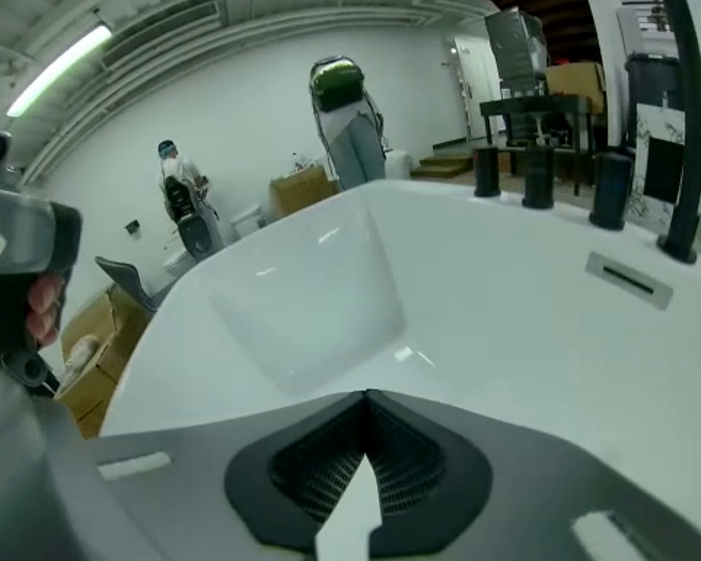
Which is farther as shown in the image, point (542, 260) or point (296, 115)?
point (296, 115)

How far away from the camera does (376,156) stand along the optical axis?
4.476 feet

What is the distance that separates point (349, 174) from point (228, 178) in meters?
2.022

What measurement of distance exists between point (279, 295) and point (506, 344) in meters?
0.630

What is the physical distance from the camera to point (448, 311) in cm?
51.5

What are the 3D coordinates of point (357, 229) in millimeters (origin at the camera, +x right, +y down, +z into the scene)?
(23, -170, 720)

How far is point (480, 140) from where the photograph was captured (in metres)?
3.451

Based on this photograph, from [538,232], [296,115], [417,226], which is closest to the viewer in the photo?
[538,232]

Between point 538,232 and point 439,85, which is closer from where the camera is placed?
point 538,232

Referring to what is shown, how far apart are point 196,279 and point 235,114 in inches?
110.89

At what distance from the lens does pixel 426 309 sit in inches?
24.05

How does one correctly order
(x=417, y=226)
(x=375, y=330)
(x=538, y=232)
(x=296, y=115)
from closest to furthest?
(x=538, y=232), (x=417, y=226), (x=375, y=330), (x=296, y=115)

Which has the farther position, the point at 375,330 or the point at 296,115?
the point at 296,115

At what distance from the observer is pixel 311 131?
104.99 inches

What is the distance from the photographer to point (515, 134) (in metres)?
1.886

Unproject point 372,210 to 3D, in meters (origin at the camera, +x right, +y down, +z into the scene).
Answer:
(0.070, -0.232, 0.706)

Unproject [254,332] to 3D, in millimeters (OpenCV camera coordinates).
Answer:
(-311, 167, 674)

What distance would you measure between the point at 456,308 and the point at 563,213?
31.0 cm

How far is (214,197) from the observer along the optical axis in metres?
2.580

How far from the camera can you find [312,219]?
695 mm

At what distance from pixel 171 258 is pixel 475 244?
2854mm

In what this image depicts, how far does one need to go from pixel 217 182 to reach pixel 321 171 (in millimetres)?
1442

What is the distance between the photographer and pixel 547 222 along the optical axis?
0.227 metres
